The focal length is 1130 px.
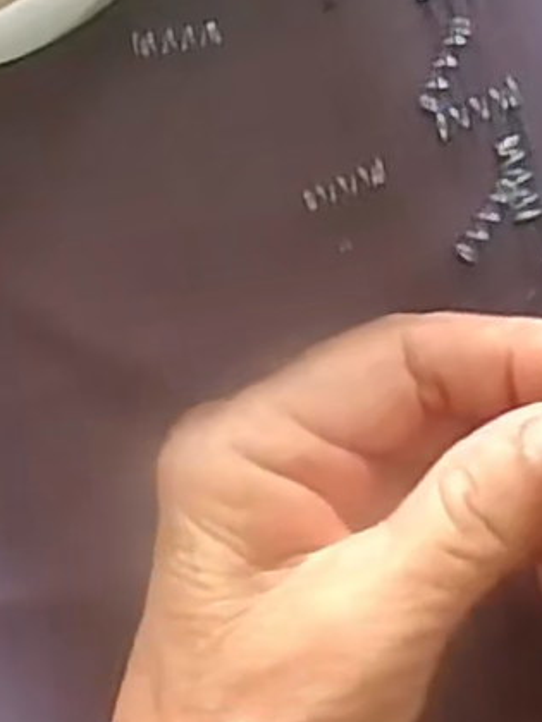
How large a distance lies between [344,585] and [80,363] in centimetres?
8.6

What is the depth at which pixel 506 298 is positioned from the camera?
24.1cm

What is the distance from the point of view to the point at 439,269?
0.244 m

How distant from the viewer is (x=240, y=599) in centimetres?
19.3

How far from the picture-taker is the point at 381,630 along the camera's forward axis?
7.33 inches

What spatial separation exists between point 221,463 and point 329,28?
0.102 meters

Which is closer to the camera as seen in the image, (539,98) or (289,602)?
(289,602)

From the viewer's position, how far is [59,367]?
24.4 centimetres

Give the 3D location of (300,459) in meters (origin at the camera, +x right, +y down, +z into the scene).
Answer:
(0.005, 0.017, 0.198)

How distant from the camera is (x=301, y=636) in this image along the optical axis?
0.187m

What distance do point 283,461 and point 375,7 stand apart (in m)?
0.105

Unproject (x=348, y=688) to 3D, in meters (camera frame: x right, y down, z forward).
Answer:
(0.013, 0.054, 0.185)

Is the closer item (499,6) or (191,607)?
(191,607)

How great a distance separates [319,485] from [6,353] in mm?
85

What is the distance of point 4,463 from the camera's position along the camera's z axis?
24.8 cm

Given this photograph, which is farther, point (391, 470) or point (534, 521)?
point (391, 470)

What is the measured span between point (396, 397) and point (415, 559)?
30 millimetres

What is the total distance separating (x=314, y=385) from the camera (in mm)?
199

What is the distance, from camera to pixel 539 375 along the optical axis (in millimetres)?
200

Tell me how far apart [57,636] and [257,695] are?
7.4cm

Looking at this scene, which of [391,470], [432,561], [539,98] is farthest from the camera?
[539,98]

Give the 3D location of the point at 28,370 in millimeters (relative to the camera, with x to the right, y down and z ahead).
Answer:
(-53, 2, 245)

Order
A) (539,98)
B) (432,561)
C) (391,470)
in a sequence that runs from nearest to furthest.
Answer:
(432,561) < (391,470) < (539,98)
